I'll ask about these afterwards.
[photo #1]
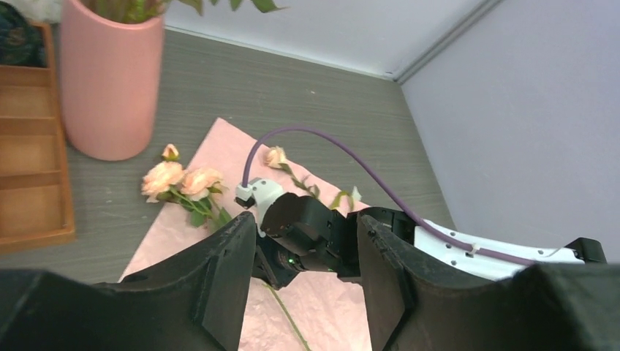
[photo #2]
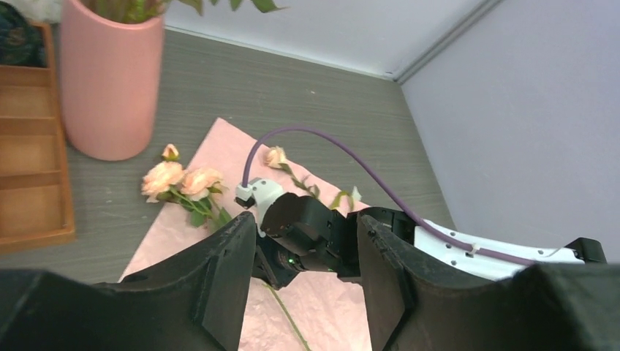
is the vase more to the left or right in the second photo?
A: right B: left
B: left
